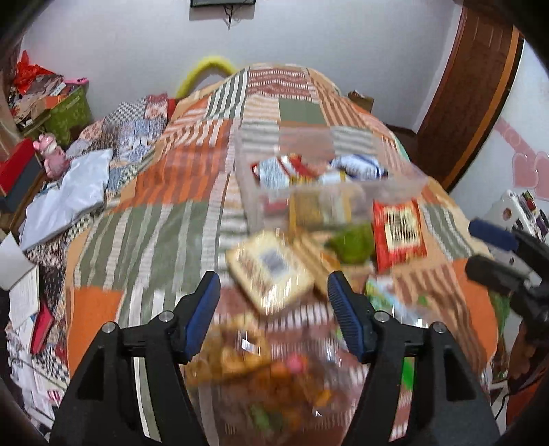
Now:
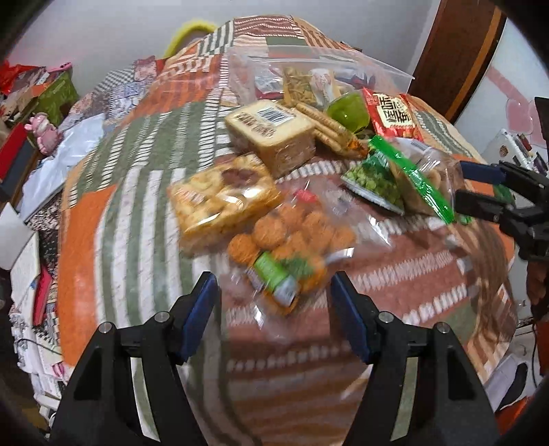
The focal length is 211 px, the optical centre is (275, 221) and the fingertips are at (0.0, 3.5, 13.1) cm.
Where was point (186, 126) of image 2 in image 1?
[186, 238]
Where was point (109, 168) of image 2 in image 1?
[112, 266]
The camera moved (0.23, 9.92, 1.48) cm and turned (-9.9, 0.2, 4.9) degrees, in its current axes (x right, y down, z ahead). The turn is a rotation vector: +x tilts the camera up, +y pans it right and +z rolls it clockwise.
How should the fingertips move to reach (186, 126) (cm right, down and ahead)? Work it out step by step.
In image 1: (186, 238)
Lens distortion: too large to triangulate
Depth ~ 21.5 cm
Right of the camera ~ -10.5 cm
Down from the camera ~ -11.2 cm
Offset = (right, down, depth) - fingertips = (-10.5, -11.2, 21.5) - (0.0, 3.5, 13.1) = (-10.5, -14.7, 8.4) cm
Between the fingers? no
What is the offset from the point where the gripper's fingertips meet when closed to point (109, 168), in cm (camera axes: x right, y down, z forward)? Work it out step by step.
In image 1: (112, 266)
Lens distortion: too large to triangulate
Depth ~ 18.7 cm
Right of the camera ~ -19.7 cm
Down from the camera ~ -6.3 cm
Offset = (right, down, depth) - fingertips = (-19.7, -6.3, 18.7) - (0.0, 3.5, 13.1) = (-19.7, -9.8, 5.6) cm
Between the fingers? no
